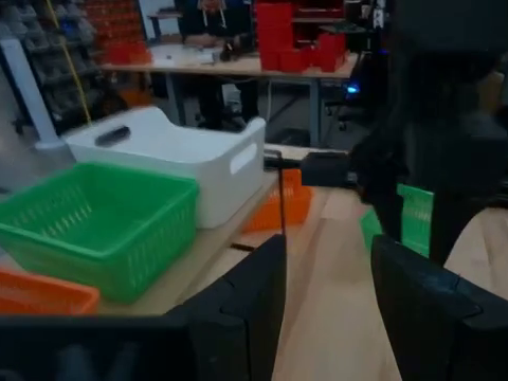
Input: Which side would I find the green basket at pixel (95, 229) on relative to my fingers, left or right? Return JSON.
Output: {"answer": "left"}
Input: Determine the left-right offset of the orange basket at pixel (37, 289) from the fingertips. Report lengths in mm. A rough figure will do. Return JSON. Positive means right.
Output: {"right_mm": -200}
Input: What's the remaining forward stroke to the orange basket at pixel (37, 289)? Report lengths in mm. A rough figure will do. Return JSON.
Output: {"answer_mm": 106}
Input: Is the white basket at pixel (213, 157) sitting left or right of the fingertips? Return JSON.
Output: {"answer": "left"}
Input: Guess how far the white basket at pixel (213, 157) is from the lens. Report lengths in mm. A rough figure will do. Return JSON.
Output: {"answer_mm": 319}
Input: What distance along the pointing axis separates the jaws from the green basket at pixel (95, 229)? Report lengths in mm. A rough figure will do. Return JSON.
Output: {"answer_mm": 222}
